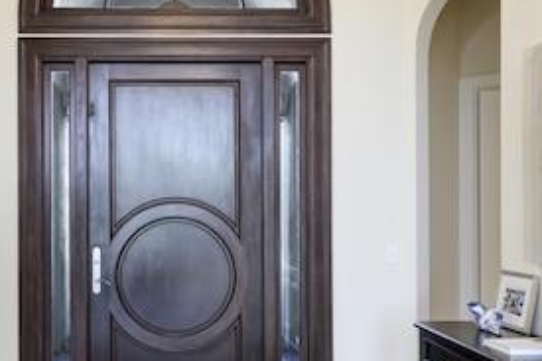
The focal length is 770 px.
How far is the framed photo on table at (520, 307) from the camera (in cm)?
299.0
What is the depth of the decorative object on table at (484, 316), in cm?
292.4
